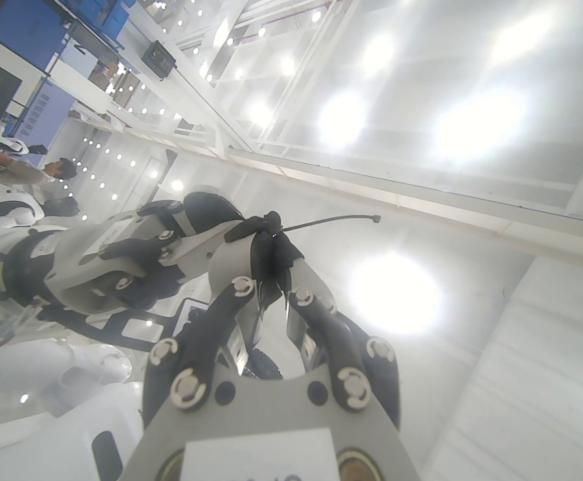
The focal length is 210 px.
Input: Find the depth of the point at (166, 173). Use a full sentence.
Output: The point at (166, 173) lies at roughly 5.97 metres from the camera.
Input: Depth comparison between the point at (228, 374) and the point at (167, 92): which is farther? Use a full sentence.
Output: Between the point at (228, 374) and the point at (167, 92), the one lying at greater depth is the point at (167, 92).
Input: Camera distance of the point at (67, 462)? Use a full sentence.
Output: From the look of it, the point at (67, 462) is 0.26 metres from the camera.
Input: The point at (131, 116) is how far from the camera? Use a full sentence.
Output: The point at (131, 116) has a depth from the camera of 5.52 metres.
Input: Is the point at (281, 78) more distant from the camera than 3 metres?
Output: yes
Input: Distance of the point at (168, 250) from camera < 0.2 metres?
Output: yes
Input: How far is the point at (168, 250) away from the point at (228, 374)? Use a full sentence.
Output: In the real scene, the point at (168, 250) and the point at (228, 374) are separated by 0.08 metres, point to point.
